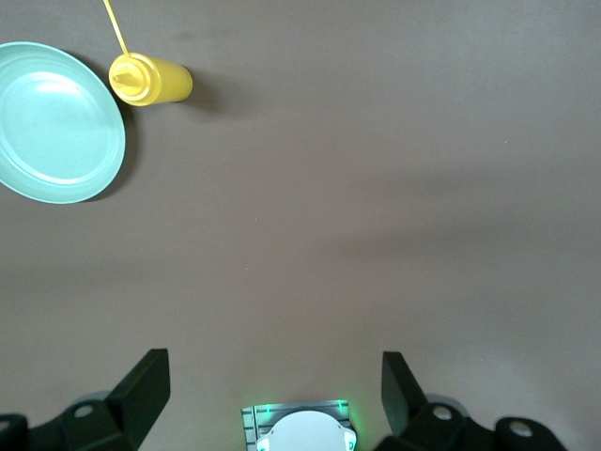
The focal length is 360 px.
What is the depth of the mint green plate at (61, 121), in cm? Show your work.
True size ≈ 19.3 cm
Opposite edges: (62, 52), (62, 203)
Size in pixels = 203 - 52 = 151 px
Distance = focal length · true size / size in pixels = 360 · 19.3 / 151 = 46.0 cm
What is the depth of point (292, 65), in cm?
47.3
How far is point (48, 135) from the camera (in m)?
0.482
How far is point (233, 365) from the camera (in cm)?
63.2
